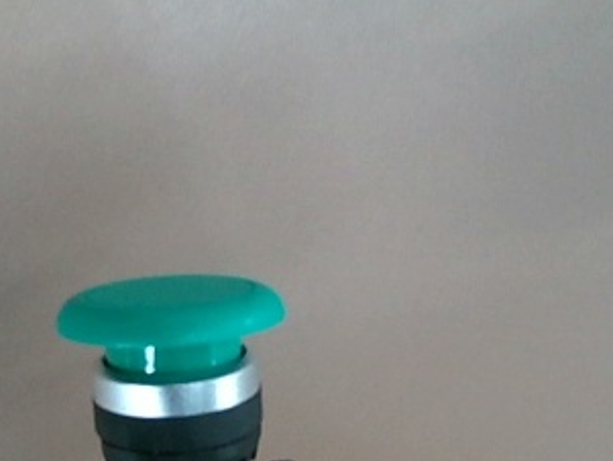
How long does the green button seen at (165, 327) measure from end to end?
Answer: 36 millimetres
